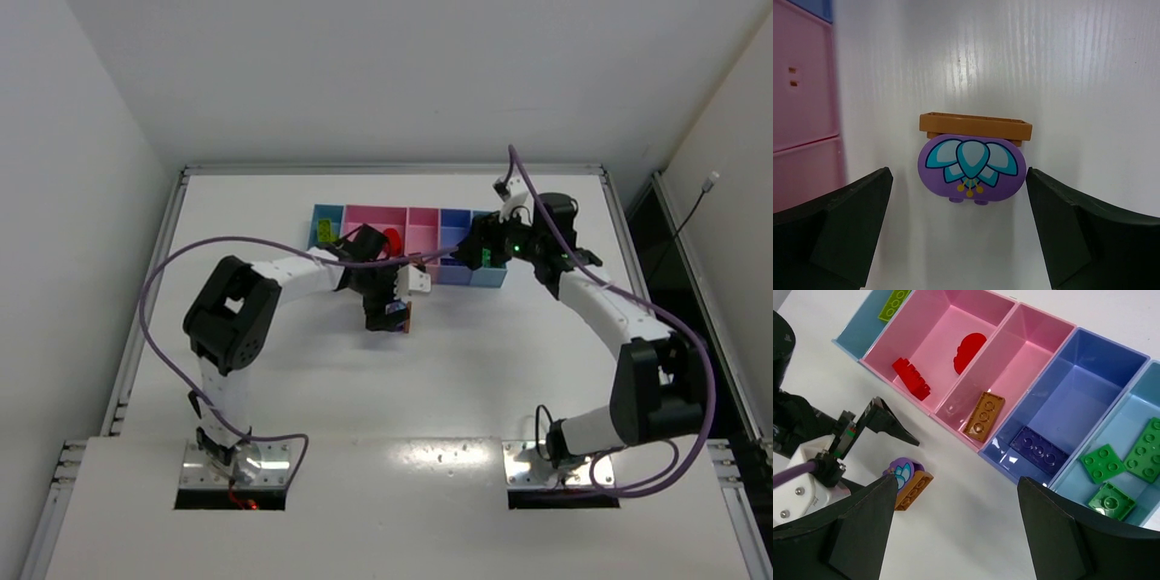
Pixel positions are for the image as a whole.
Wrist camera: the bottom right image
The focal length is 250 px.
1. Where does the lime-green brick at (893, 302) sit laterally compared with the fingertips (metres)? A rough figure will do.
Left by 0.10 metres
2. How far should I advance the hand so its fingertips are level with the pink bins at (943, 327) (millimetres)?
About 323 millimetres
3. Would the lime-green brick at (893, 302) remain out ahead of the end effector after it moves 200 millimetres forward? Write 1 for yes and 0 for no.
1
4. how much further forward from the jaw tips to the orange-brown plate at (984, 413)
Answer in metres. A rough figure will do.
About 0.17 metres
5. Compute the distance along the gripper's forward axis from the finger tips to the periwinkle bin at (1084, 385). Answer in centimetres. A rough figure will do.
About 17 centimetres
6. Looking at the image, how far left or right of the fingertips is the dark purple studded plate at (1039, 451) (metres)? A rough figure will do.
Right by 0.10 metres
